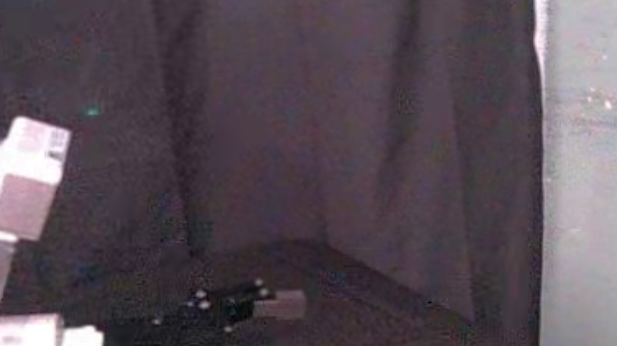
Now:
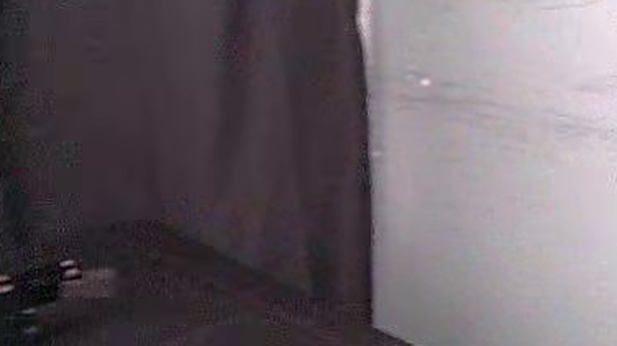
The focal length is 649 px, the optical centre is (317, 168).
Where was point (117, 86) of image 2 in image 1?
[287, 105]
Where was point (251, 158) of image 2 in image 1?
[415, 178]
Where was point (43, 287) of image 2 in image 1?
[239, 305]
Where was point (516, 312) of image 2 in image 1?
out of view
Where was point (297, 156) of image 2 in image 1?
[463, 178]
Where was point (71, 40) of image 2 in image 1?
[247, 60]
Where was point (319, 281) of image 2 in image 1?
[480, 308]
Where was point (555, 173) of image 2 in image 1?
out of view
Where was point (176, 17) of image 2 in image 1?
[346, 37]
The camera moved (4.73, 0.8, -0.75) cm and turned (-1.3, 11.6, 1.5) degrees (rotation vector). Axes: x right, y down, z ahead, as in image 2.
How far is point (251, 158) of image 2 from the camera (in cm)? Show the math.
Match in image 1: (415, 178)
Lens distortion: small
Corrected for the turn = (415, 178) rotated by (1.3, -11.6, -1.5) degrees = (283, 162)
Parallax in x = 283 − 251 = 32 px
Pixels from centre = 283 − 317 = -34 px
Depth = (focal length × move right − pixels from centre × move ahead) / parallax = (649 × 4.73 − (-34) × (-0.75)) / 32 = (3069.77 − 25.5) / 32 = 3044.27 / 32 = 95.1 cm
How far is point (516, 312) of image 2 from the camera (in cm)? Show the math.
Match in image 1: out of view, so can't triangulate
Estimated depth ≈ 85.1 cm
